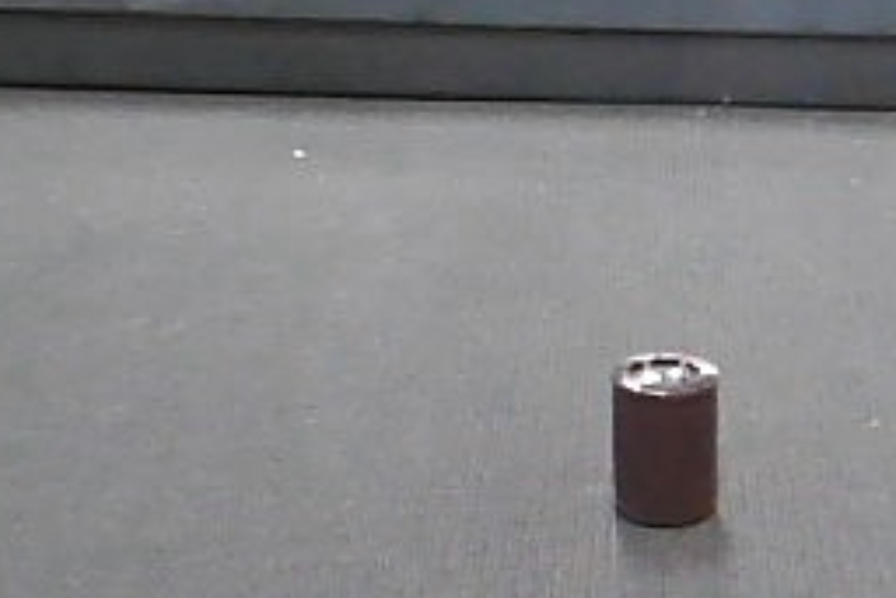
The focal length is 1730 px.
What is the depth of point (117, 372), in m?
0.58
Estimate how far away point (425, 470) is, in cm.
52.6
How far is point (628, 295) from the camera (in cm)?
67.3
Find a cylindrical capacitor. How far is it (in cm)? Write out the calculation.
Pixel: (663, 393)
Endpoints: (665, 354), (665, 526)
Size in pixels = 526 - 354 = 172 px
Real size ≈ 5.0 cm
Depth = focal length · real size / size in pixels = 1730 · 5.0 / 172 = 50.3 cm
